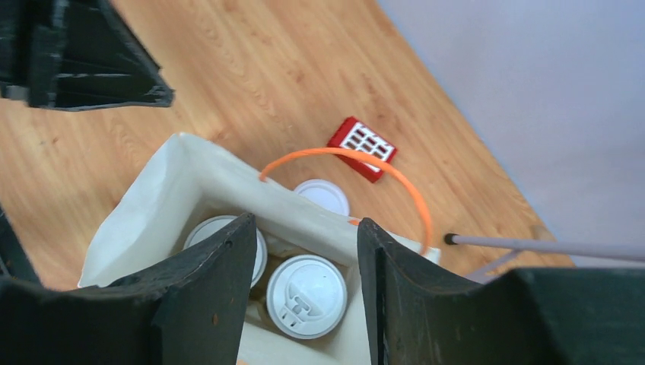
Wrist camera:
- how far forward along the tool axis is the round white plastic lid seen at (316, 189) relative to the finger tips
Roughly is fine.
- about 23 cm
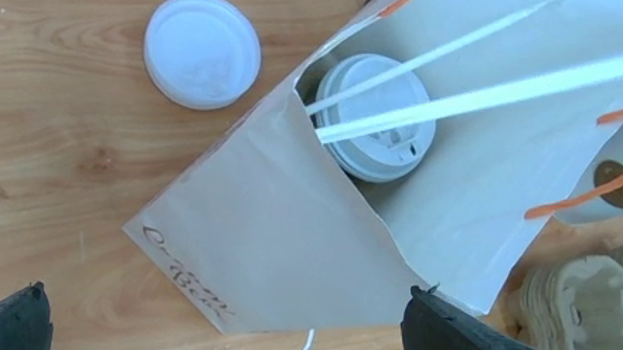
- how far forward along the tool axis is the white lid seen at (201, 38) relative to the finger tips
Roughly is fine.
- about 34 cm
